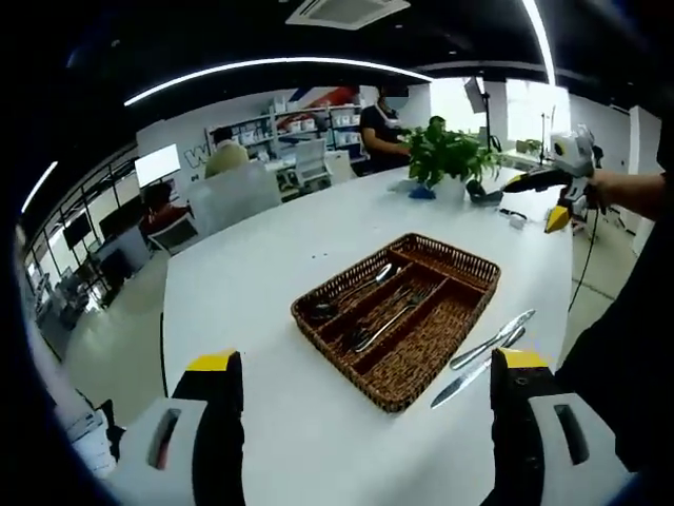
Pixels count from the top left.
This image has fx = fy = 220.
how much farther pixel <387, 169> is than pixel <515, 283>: 117 cm.
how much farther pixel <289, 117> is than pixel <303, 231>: 331 cm.
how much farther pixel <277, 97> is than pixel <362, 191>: 268 cm.
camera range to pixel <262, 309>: 45 cm.
